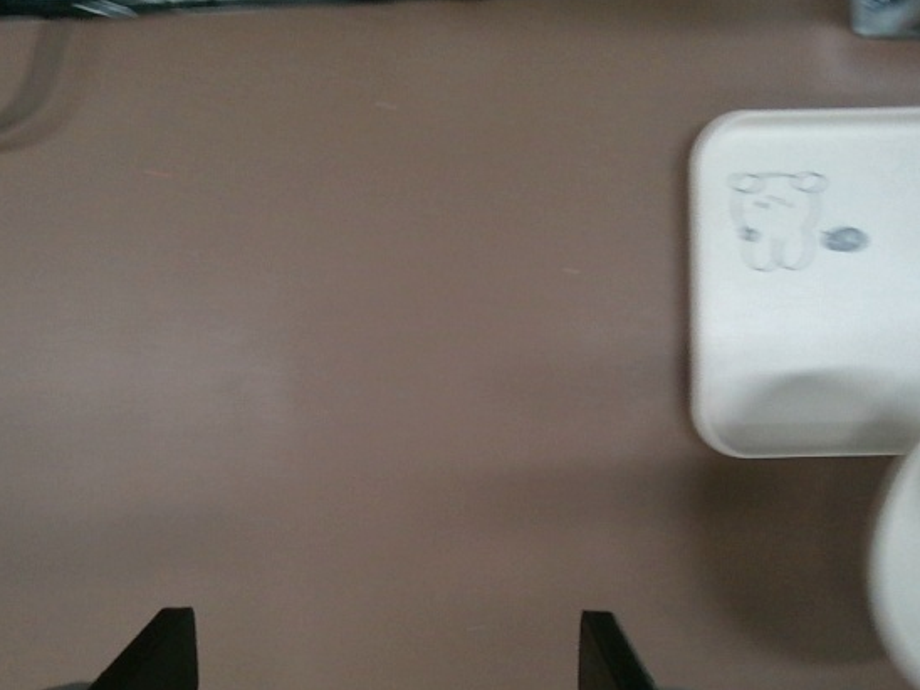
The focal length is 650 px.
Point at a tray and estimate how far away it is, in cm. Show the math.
Location: (826, 329)
Edge pixels: (824, 109), (824, 455)
Apparent size = 455 - 109 = 346 px
True size ≈ 22.4 cm
Depth = focal length · true size / apparent size = 650 · 22.4 / 346 = 42.1 cm
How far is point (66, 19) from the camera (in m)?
0.42
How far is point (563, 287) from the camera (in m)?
0.43
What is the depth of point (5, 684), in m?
0.43
